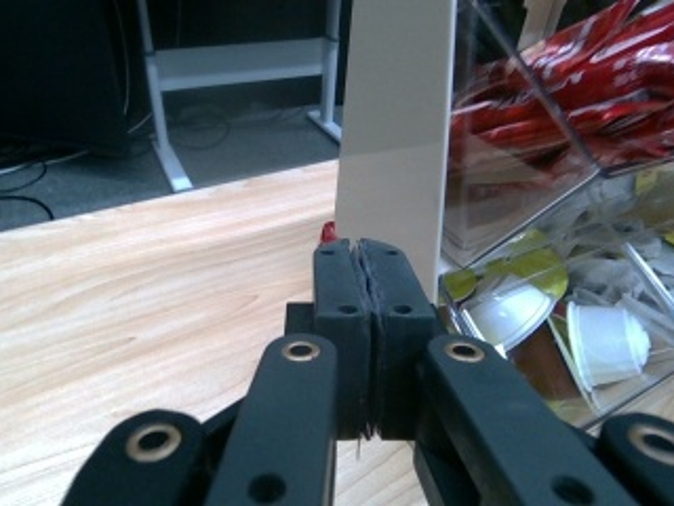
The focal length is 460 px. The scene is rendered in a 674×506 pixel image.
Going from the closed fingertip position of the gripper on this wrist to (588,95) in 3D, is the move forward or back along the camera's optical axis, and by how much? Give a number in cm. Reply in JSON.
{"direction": "forward", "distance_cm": 3.8}

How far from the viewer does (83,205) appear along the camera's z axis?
1503 mm

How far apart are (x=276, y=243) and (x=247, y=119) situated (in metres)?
1.85

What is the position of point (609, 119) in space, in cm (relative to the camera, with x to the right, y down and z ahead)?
(8.4, -4.1, 14.5)

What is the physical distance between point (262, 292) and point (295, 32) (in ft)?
6.02

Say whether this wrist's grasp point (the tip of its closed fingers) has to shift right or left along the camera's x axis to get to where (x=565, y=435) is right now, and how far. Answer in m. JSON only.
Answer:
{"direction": "right", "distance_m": 0.022}

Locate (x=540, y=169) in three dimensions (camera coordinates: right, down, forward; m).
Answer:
(0.072, -0.029, 0.166)

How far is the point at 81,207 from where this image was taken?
58.57 inches

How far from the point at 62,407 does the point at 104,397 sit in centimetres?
2.5

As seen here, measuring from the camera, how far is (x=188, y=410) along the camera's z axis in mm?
286

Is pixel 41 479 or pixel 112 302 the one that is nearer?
pixel 41 479

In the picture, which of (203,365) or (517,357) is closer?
(517,357)

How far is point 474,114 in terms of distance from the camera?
0.603 ft

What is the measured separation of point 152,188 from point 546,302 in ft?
5.20

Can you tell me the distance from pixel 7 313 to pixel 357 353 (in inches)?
14.01

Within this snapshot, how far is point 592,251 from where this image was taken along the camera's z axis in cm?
32.0

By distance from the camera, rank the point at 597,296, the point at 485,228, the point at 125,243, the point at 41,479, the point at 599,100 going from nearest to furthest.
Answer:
the point at 599,100 → the point at 485,228 → the point at 41,479 → the point at 597,296 → the point at 125,243

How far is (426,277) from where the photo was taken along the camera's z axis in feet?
0.73

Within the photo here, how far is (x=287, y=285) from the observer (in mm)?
382

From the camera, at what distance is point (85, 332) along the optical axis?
323 millimetres

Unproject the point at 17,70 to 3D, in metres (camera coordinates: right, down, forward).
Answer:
(-1.058, -0.605, 1.444)

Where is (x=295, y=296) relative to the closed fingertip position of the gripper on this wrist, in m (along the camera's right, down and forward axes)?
(-0.037, 0.028, 0.259)

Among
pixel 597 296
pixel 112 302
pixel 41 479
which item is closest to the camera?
pixel 41 479

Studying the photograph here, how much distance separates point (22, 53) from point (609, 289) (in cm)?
175.5

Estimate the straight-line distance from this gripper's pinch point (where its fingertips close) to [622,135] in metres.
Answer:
0.10

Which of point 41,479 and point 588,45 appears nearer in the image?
point 588,45

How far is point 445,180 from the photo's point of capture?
0.20 m
